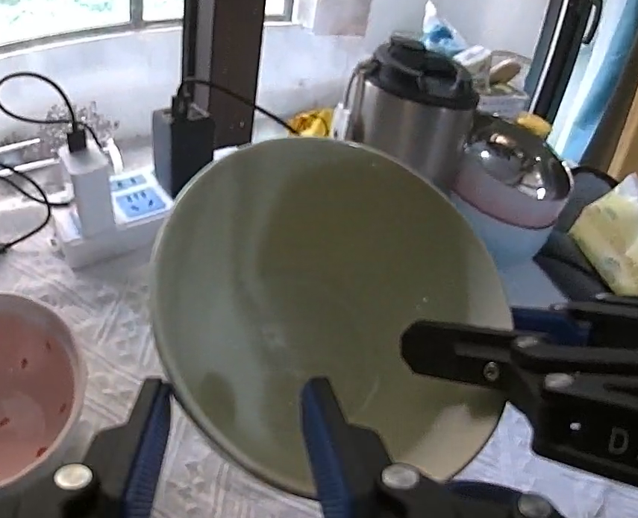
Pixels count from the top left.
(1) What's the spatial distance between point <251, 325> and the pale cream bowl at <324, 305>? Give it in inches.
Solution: 1.3 in
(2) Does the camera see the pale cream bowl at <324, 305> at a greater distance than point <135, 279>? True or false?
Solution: False.
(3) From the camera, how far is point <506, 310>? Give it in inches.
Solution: Somewhere near 5.9 in.
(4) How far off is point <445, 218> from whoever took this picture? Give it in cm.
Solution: 16.4 cm or so.
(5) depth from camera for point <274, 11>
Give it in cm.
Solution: It's 199.5 cm away.
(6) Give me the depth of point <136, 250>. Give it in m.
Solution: Somewhere near 0.329 m.
